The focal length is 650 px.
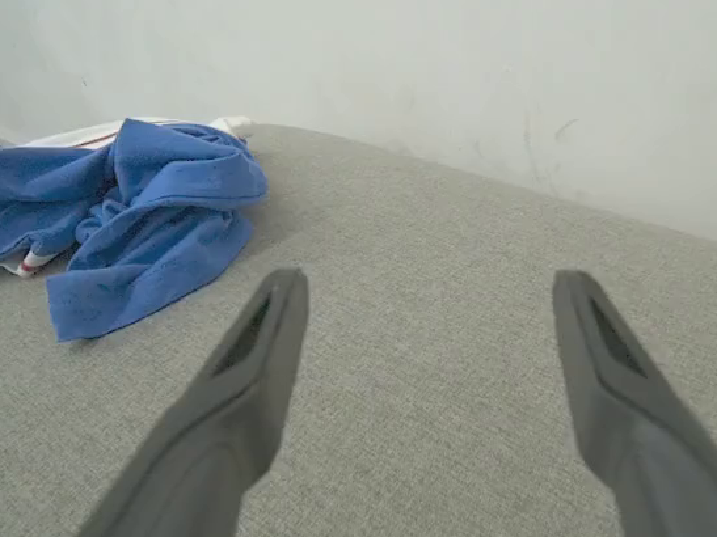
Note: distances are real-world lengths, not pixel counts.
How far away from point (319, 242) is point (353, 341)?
0.10 meters

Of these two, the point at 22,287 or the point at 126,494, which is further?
the point at 22,287

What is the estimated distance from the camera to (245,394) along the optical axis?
0.09 meters

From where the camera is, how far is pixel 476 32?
0.57 meters

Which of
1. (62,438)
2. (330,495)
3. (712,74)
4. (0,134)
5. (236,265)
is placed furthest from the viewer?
(0,134)

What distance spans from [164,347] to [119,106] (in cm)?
88.2

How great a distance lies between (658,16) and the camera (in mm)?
457

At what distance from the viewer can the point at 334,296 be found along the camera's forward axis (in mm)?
342

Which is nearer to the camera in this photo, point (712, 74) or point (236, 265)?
point (236, 265)

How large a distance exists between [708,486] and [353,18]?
66.8 cm

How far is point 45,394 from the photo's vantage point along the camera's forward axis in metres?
0.31

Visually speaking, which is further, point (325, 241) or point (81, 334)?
point (325, 241)

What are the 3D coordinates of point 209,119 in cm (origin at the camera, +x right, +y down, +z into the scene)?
(-21.3, -21.3, 94.2)

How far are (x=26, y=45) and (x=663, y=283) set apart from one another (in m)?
1.25

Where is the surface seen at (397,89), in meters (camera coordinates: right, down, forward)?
(0.040, -0.189, 0.675)

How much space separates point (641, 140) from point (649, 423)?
1.648 feet

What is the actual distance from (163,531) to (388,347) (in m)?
0.23

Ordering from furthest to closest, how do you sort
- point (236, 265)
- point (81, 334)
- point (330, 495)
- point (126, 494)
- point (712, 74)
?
point (712, 74) → point (236, 265) → point (81, 334) → point (330, 495) → point (126, 494)

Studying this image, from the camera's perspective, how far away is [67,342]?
1.106 feet

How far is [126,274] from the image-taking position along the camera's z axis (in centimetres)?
34.7

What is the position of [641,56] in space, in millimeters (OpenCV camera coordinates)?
(223, -167, 482)

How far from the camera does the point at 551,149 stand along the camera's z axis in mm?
583

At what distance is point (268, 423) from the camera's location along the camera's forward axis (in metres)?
0.09
